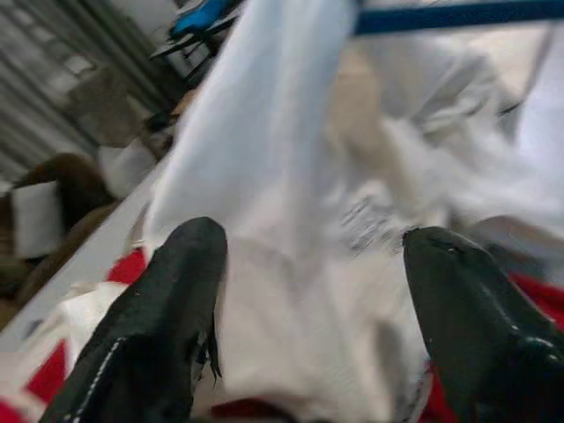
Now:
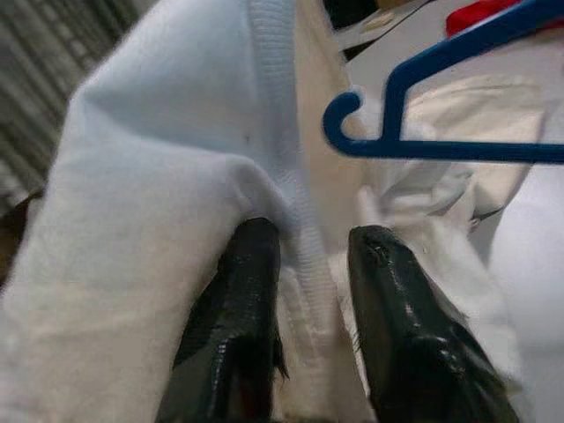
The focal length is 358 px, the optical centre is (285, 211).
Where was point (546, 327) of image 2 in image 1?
out of view
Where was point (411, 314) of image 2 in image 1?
on the gripper
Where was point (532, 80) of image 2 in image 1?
out of view
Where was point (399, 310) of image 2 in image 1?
on the gripper
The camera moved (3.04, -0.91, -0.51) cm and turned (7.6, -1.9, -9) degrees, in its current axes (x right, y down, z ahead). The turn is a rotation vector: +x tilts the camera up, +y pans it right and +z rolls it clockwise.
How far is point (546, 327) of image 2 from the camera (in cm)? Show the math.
Same point in image 1: out of view, so can't triangulate
Estimated depth ≈ 20.8 cm
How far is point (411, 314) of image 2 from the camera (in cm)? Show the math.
Same point in image 1: it moves with the camera, so can't triangulate
Estimated depth ≈ 6.2 cm
